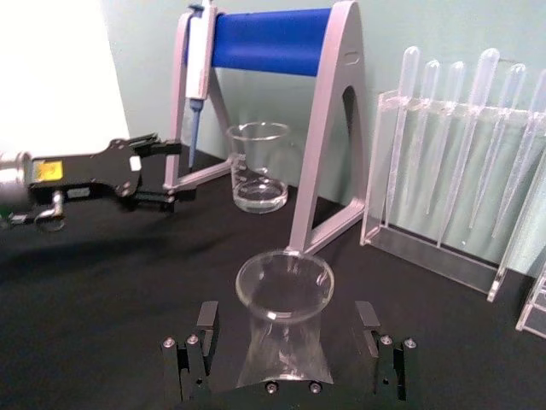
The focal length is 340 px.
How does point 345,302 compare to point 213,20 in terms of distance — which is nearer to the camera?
point 345,302

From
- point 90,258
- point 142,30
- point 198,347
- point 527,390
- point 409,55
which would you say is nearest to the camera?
point 198,347

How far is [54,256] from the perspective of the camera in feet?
1.375

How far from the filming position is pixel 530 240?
359 millimetres

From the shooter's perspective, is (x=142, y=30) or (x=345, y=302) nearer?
(x=345, y=302)

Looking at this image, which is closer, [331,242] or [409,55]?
[409,55]

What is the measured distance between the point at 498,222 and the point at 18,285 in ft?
1.772

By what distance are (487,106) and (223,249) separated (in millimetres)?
320

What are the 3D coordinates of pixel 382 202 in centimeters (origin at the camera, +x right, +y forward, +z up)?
(14.2, 42.7, 0.3)

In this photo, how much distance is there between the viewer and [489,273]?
365mm

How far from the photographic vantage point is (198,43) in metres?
0.443

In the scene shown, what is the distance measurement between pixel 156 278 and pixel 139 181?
0.384ft

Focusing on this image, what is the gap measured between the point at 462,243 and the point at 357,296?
0.537 ft

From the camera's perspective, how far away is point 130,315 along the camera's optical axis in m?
0.330

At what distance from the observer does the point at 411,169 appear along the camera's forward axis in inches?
16.56

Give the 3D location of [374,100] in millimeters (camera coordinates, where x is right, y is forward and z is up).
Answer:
(132, 430, 135)

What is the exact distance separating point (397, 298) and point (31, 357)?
13.56 inches

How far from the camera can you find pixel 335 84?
1.115 feet

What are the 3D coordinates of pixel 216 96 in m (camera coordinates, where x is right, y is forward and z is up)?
(-0.093, 0.569, 0.184)

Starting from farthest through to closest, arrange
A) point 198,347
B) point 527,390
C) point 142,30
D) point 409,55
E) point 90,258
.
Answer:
point 142,30 > point 90,258 > point 409,55 > point 527,390 > point 198,347

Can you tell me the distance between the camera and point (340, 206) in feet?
1.697

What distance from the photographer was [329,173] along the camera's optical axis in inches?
20.60

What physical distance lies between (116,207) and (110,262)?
147 mm
